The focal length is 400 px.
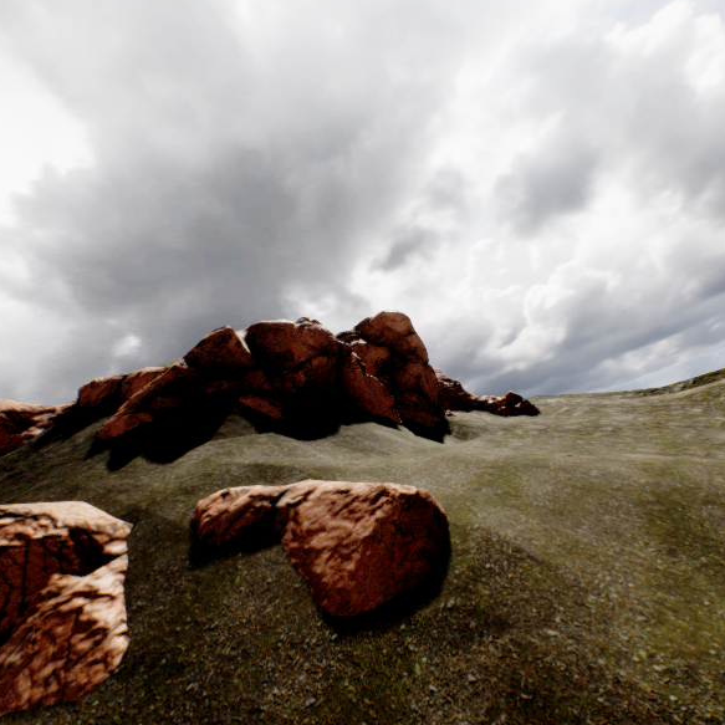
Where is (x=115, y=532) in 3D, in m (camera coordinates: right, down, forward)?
(-5.06, 3.52, 8.22)

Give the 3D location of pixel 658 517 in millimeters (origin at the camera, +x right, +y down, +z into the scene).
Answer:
(5929, 3132, 7799)

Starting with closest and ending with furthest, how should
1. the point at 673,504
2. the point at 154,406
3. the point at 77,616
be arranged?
the point at 77,616
the point at 673,504
the point at 154,406

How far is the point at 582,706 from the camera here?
13.1 feet

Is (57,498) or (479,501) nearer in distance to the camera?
(479,501)

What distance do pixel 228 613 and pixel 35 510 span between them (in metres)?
5.07

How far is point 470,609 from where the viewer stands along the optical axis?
5122 millimetres

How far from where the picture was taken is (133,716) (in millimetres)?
4895

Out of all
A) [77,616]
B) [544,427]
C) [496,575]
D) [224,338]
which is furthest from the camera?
[544,427]

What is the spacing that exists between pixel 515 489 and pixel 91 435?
47.1ft

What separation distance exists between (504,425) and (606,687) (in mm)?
18410

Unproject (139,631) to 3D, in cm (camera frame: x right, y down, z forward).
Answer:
(-337, 409, 605)

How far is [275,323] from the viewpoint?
59.5 feet

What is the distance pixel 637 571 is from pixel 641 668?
7.06ft

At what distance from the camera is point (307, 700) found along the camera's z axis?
4.49 m

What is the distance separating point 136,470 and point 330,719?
8919 mm

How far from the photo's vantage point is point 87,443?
1393 centimetres

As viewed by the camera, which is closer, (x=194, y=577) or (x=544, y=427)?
(x=194, y=577)

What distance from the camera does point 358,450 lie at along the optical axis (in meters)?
12.7

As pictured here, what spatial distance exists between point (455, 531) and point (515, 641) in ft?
6.40

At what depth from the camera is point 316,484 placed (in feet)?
26.2

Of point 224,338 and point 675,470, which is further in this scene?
point 224,338

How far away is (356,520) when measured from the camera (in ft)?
21.5
